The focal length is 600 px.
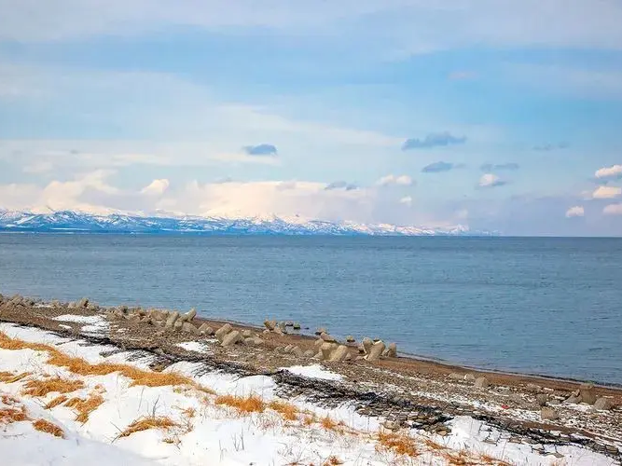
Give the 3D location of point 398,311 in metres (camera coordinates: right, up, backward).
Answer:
(8.17, -7.37, -56.17)

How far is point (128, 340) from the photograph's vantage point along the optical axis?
27169 mm

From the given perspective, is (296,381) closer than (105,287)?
Yes

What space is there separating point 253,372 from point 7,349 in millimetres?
7418

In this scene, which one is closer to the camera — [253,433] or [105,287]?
[253,433]

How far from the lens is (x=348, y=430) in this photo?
41.0 ft

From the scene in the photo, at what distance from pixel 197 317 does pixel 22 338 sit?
27552mm

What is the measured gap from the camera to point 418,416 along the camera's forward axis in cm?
1469

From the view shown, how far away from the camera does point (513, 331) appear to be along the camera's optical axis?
45963 mm

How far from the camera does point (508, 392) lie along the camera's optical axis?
74.5ft

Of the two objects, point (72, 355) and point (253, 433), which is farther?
point (72, 355)

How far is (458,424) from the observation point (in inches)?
554

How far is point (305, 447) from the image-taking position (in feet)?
35.1

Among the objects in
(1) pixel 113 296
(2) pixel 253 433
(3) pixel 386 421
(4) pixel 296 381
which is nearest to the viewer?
(2) pixel 253 433

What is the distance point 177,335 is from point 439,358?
15445mm

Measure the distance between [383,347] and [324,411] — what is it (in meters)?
17.8

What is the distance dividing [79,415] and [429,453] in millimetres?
7038

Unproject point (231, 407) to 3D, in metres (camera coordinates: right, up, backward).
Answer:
(-1.70, -3.76, -12.86)

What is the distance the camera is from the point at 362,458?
404 inches

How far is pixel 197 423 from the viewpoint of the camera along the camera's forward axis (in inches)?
456

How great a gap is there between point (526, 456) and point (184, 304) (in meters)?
50.5

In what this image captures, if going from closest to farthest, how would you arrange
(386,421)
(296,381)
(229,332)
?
1. (386,421)
2. (296,381)
3. (229,332)

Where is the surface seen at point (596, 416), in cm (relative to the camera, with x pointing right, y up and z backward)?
(906, -583, -1924)
